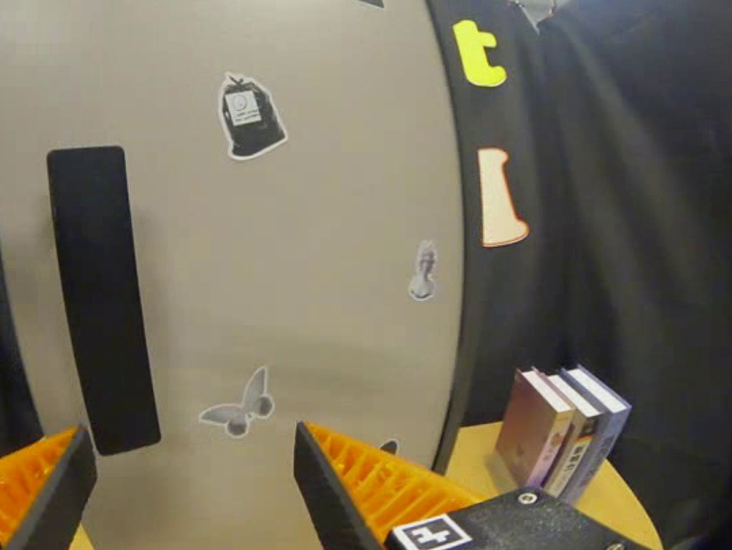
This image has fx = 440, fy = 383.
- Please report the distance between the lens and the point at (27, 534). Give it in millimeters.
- approximately 61mm
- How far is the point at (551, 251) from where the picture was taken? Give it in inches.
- approximately 47.9in
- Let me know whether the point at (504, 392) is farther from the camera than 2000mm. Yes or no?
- no
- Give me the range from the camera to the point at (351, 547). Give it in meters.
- approximately 0.089m
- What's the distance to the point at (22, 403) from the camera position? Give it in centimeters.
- approximately 84.1cm
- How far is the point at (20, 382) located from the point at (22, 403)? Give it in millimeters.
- approximately 70mm
